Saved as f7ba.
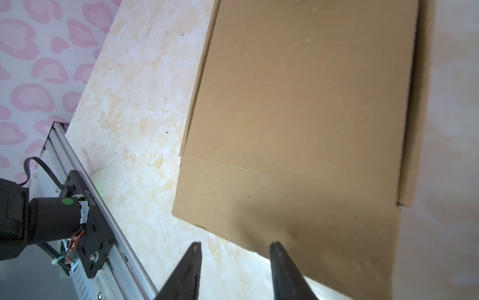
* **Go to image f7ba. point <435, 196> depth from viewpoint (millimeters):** 117
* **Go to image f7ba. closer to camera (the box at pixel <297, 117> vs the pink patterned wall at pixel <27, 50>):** box
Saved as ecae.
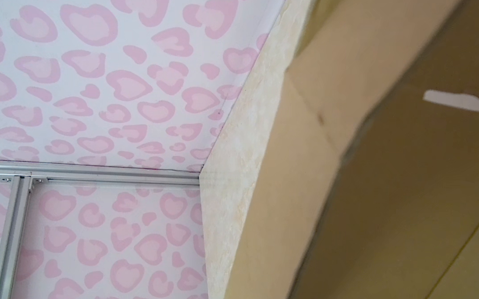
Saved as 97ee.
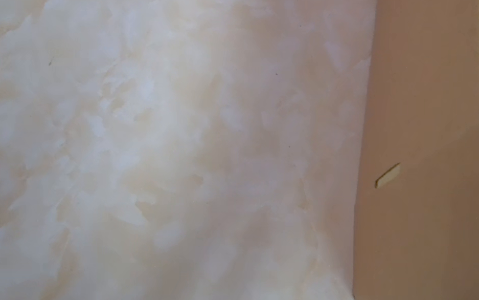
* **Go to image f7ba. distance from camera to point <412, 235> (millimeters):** 119
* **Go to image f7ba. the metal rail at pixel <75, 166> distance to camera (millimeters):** 358
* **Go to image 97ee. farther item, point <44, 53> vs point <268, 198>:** point <44, 53>
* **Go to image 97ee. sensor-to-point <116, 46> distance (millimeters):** 253
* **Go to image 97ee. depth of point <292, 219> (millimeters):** 211
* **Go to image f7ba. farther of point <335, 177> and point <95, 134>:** point <95, 134>
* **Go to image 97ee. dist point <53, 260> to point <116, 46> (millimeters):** 129
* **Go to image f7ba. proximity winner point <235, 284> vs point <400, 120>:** point <400, 120>
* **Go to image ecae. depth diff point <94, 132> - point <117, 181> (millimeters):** -111
